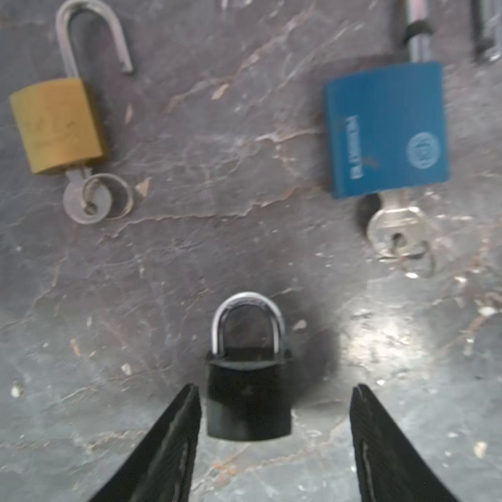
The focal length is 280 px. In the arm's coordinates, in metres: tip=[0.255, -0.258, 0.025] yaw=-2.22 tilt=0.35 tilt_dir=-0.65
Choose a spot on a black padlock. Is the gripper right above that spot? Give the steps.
Black padlock: pixel (247, 391)
Where the gripper would land: (270, 399)
Gap right in the image ≈ -0.008 m
Gap up in the image ≈ 0.003 m
Image right, in the arm's axes = (cos(yaw), sin(yaw)) = (cos(-2.22), sin(-2.22)) = (-0.605, -0.797)
Image up, in the arm's axes = (-sin(yaw), cos(yaw)) = (0.797, -0.605)
Move = gap right × image right + gap up × image up = -0.008 × (-0.605, -0.797) + 0.003 × (0.797, -0.605) = (0.007, 0.005) m
Target = tip + move = (0.255, -0.258) + (0.007, 0.005) = (0.262, -0.253) m
Length of the move = √(0.007² + 0.005²) = 0.009 m
Lined up (within 0.02 m)? 0.009 < 0.02, so yes
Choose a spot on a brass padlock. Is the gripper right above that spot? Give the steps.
Brass padlock: pixel (57, 126)
Where the gripper would land: (270, 399)
Gap right in the image ≈ -0.069 m
Gap up in the image ≈ 0.087 m
Image right, in the arm's axes = (cos(yaw), sin(yaw)) = (cos(-2.22), sin(-2.22)) = (-0.605, -0.797)
Image up, in the arm's axes = (-sin(yaw), cos(yaw)) = (0.797, -0.605)
Move = gap right × image right + gap up × image up = -0.069 × (-0.605, -0.797) + 0.087 × (0.797, -0.605) = (0.111, 0.002) m
Target = tip + move = (0.255, -0.258) + (0.111, 0.002) = (0.366, -0.256) m
Length of the move = √(0.111² + 0.002²) = 0.111 m
Lined up (within 0.02 m)? 0.111 ≥ 0.02, so no
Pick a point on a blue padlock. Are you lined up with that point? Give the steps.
Blue padlock: pixel (387, 130)
Where the gripper would land: (270, 399)
Gap right in the image ≈ 0.036 m
Gap up in the image ≈ 0.083 m
Image right, in the arm's axes = (cos(yaw), sin(yaw)) = (cos(-2.22), sin(-2.22)) = (-0.605, -0.797)
Image up, in the arm's axes = (-sin(yaw), cos(yaw)) = (0.797, -0.605)
Move = gap right × image right + gap up × image up = 0.036 × (-0.605, -0.797) + 0.083 × (0.797, -0.605) = (0.044, -0.079) m
Target = tip + move = (0.255, -0.258) + (0.044, -0.079) = (0.299, -0.337) m
Length of the move = √(0.044² + (-0.079)²) = 0.090 m
Lined up (within 0.02 m)? 0.090 ≥ 0.02, so no
